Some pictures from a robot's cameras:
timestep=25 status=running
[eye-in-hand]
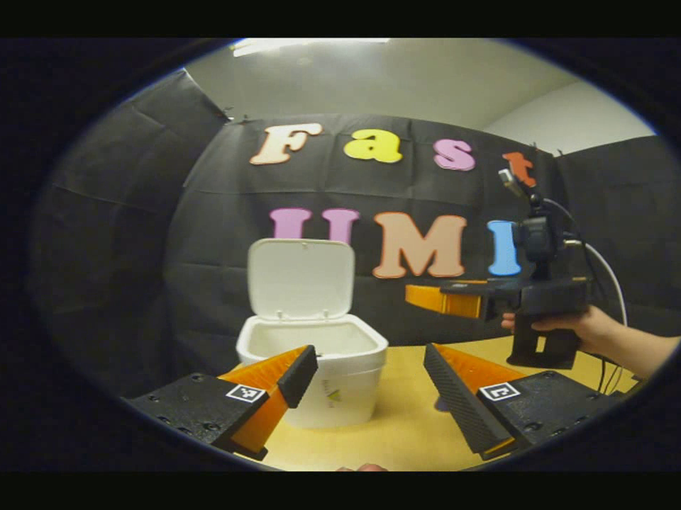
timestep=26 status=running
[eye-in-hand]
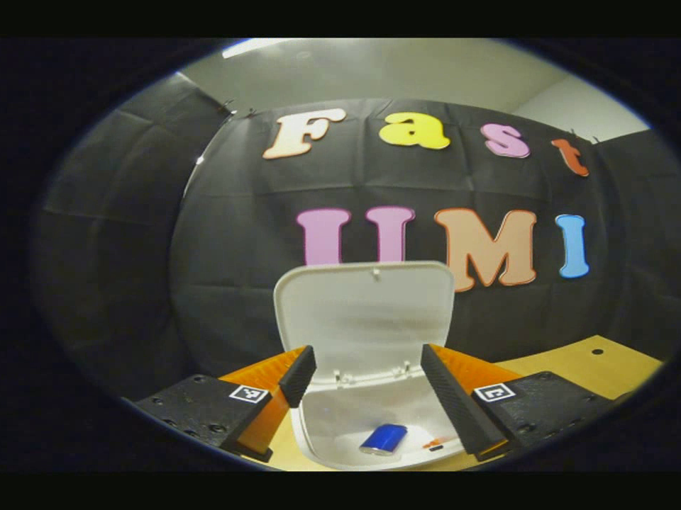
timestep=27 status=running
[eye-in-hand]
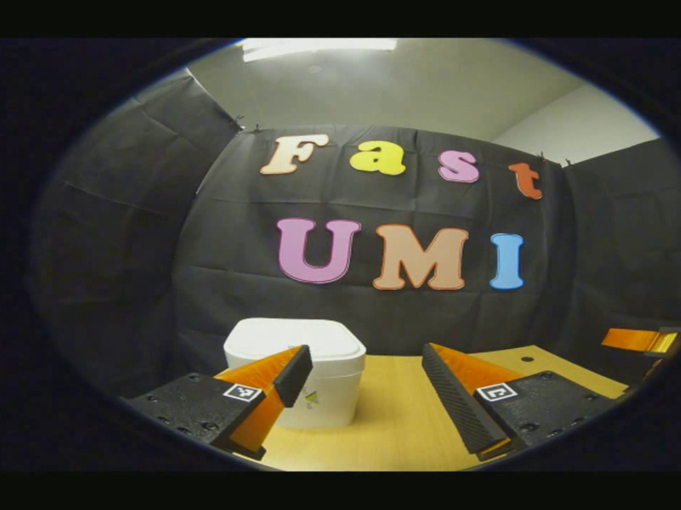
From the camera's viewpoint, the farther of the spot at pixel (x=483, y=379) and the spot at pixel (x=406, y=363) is the spot at pixel (x=406, y=363).
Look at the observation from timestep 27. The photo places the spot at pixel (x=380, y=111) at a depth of 151.0 centimetres.
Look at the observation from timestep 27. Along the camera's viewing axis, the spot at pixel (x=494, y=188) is 74.9 centimetres out.
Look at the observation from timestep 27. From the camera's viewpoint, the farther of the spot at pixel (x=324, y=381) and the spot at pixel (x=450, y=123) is the spot at pixel (x=450, y=123).
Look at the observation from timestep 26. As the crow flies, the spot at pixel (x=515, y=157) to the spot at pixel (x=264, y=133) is 93.7 centimetres.
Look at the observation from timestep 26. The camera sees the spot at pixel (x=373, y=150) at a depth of 64.1 centimetres.
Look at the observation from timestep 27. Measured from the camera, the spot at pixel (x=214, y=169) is 94.4 centimetres away.
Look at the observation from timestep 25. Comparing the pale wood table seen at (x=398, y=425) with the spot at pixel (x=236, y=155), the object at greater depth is the spot at pixel (x=236, y=155).
